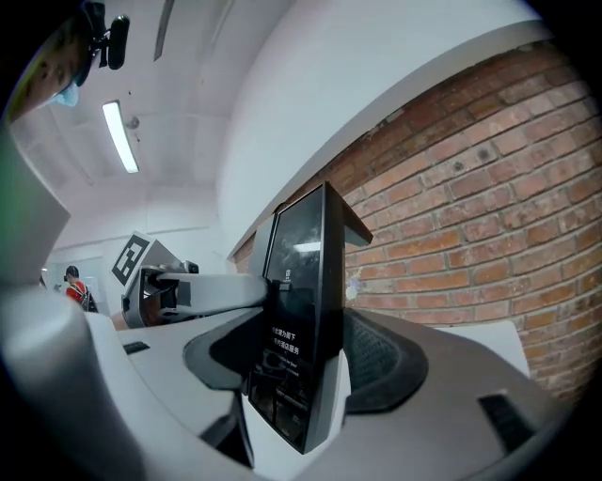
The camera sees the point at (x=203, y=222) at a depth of 261.1 centimetres.
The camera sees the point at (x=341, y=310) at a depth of 10.2 centimetres.
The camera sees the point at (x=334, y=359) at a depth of 9.0 centimetres.
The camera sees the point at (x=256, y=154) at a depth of 87.9 centimetres.
